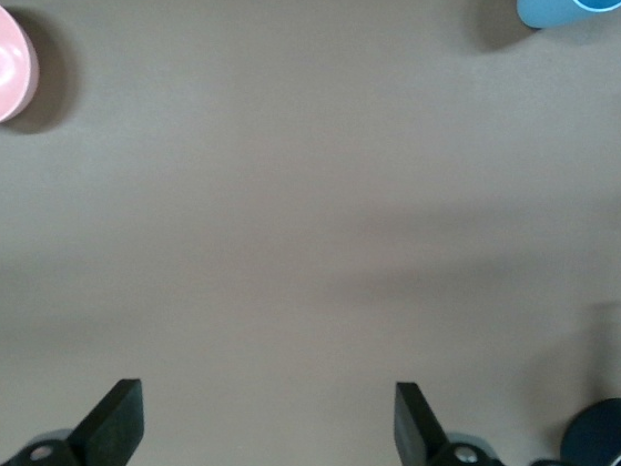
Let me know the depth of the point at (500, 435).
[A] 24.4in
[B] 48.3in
A
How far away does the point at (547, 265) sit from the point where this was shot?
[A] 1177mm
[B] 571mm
B
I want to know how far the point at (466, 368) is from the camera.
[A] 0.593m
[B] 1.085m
A
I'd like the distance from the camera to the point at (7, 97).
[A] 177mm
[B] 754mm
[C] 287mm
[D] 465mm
D
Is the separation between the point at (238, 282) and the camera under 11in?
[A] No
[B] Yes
A
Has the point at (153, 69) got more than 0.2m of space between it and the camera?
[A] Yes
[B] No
A
